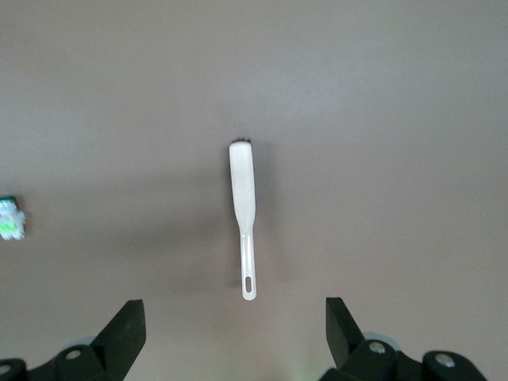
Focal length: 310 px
To point directly at the white component at (240, 150), which way does the arm need to shift in the wrist camera view, upward or downward?
=> up
Along the approach vector, what's the offset from the TCP to the white component at (240, 150)?
=> 36.3cm
what depth is the brush handle at (249, 291) at
=> 58.9cm
